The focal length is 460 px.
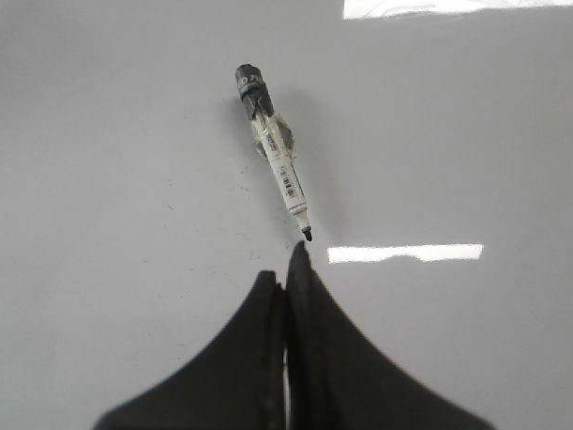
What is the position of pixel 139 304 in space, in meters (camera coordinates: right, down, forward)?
(-0.106, 0.064, 0.337)

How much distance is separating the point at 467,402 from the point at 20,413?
0.304 m

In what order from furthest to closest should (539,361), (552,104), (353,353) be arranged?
(552,104), (539,361), (353,353)

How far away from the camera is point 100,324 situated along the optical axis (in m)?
0.336

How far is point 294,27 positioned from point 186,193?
6.23 inches

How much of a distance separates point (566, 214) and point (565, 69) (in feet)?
0.369

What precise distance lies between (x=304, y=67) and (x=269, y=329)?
1.021 ft

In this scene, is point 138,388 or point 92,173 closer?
point 138,388

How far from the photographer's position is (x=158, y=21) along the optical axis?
37.4 centimetres

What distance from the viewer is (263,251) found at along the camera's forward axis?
0.341 m

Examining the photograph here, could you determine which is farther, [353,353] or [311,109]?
[311,109]

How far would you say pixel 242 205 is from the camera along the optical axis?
1.140ft

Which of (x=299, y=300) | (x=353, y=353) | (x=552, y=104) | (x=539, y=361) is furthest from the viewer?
(x=552, y=104)

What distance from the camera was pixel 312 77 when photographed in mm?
361

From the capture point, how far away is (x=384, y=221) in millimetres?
341

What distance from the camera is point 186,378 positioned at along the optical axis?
67 mm

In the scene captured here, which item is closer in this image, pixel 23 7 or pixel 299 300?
pixel 299 300

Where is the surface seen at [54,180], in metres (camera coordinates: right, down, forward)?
(-0.177, -0.026, 0.356)

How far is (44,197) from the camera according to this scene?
0.354 meters

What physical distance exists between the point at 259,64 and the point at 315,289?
297 millimetres

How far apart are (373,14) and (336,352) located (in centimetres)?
34.8

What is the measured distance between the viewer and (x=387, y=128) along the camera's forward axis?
13.88 inches

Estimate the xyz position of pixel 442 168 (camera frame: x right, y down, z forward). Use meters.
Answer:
(0.117, -0.035, 0.346)
